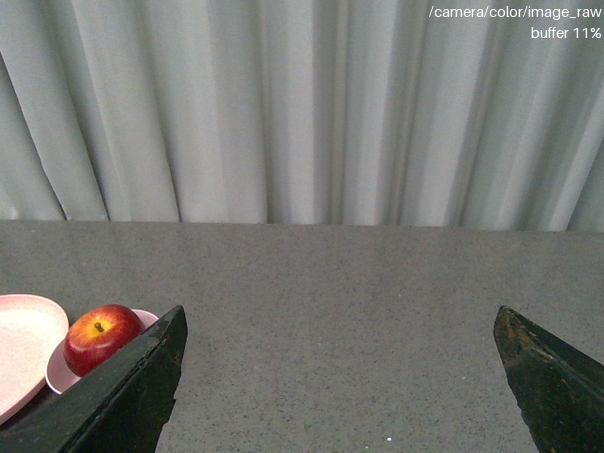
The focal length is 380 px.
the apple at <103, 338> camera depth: 370 mm
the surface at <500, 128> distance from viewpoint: 669 mm
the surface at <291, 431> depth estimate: 372 mm
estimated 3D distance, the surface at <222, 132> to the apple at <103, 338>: 392 mm
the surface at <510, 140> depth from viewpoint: 664 mm
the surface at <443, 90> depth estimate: 631 mm
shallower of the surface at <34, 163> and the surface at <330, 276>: the surface at <330, 276>
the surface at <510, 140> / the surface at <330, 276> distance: 408 mm
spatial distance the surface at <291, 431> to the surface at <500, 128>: 608 mm
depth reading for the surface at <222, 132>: 642 mm
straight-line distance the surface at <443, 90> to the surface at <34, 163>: 747 mm
